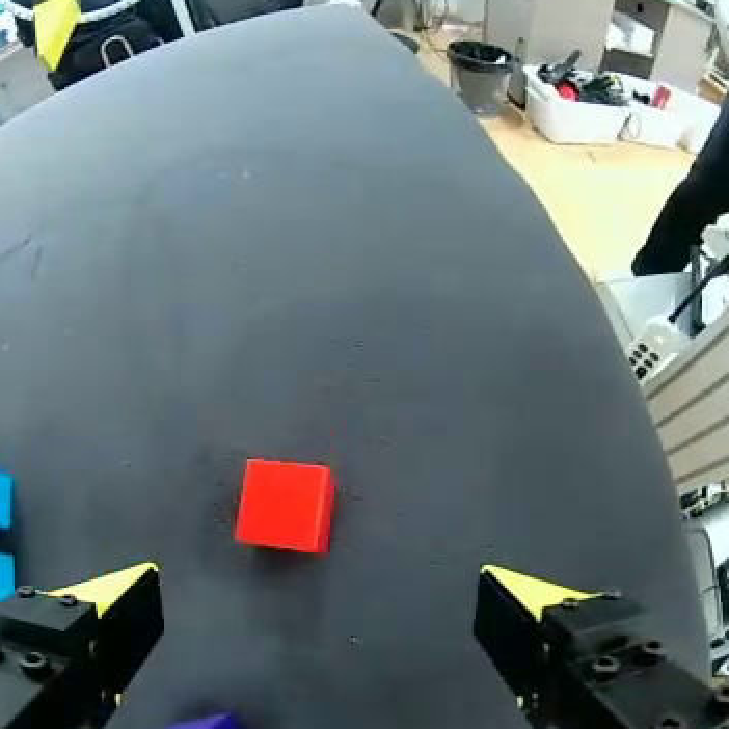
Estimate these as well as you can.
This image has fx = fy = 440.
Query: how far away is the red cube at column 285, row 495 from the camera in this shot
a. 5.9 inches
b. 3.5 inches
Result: a. 5.9 inches
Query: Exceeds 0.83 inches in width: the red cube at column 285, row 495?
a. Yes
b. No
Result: a. Yes
